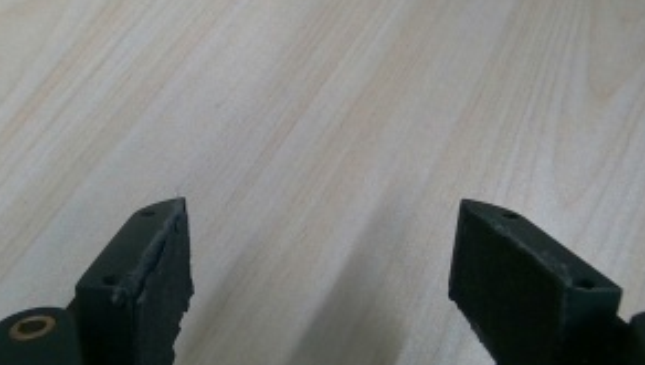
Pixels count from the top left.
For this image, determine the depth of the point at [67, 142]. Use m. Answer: around 0.129 meters
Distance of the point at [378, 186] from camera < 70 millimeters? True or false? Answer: false
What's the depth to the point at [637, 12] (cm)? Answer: around 18.3 centimeters
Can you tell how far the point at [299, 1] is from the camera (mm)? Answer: around 162 millimeters
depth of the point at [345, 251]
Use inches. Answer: around 5.1 inches
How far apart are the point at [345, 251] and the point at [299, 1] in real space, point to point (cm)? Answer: around 8.6 centimeters
